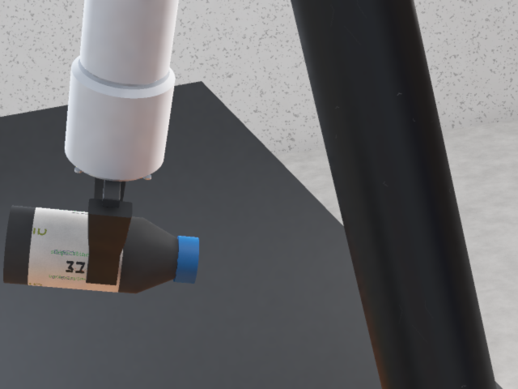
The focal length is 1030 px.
1. At what distance from the camera does point x=111, y=28 appear (m)? No need to be exact.
0.5
2. In the actual world, point x=282, y=173 is how far from the bottle seen at x=65, y=253 (m)? No need to be exact.
0.8
3. Say which is more distant from the camera: the bottle seen at x=65, y=253 or point x=305, y=17.
bottle seen at x=65, y=253
4. How far do you reckon point x=244, y=36 is from point x=111, y=28 (m)? No need to be exact.
3.2
5. What's the depth of point x=282, y=173 in this frame (m)? No need to be exact.
1.4
